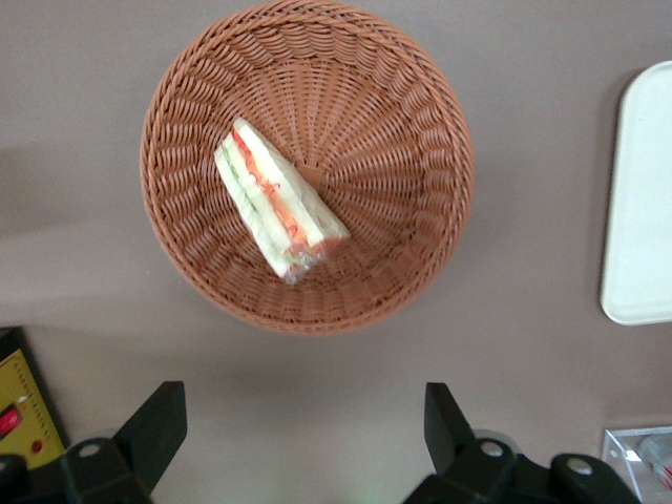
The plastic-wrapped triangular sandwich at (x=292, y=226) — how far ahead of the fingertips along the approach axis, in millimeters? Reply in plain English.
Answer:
In the pointing direction, the distance still to close between the jaws and the plastic-wrapped triangular sandwich at (x=292, y=226) is 153 mm.
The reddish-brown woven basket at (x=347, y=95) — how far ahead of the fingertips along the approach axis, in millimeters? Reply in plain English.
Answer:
In the pointing direction, the distance still to close between the jaws and the reddish-brown woven basket at (x=347, y=95) is 234 mm.
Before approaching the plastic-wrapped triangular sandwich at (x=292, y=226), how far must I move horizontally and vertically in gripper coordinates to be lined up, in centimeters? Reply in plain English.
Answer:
The sideways and vertical offset from the gripper's axis to the plastic-wrapped triangular sandwich at (x=292, y=226) is 2.2 cm left and 5.1 cm up.
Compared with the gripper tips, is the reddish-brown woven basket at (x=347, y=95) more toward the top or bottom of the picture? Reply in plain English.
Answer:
The reddish-brown woven basket at (x=347, y=95) is nearer the top of the picture than the gripper tips.
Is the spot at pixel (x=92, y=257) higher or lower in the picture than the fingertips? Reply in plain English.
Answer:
In the picture, the spot at pixel (x=92, y=257) appears higher than the fingertips.
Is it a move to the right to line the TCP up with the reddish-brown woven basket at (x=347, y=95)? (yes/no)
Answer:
Yes.
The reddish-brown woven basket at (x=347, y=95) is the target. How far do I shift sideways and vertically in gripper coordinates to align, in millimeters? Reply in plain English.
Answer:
In the tool frame, pointing the fingers straight at the reddish-brown woven basket at (x=347, y=95) calls for a shift of 21 mm right and 163 mm up.
